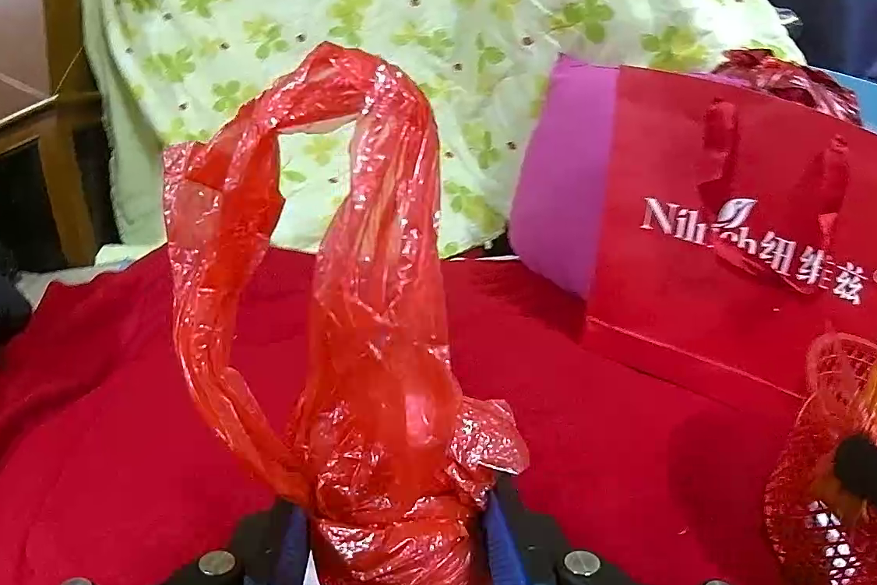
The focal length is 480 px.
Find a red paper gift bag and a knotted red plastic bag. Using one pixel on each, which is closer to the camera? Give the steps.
Red paper gift bag: at (759, 222), depth ≈ 35.6 cm
Knotted red plastic bag: at (391, 457), depth ≈ 9.4 cm
Depths: 9.4 < 35.6
Closer: knotted red plastic bag
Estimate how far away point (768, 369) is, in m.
0.40
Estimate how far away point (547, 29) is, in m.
0.69
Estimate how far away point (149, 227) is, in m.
1.04
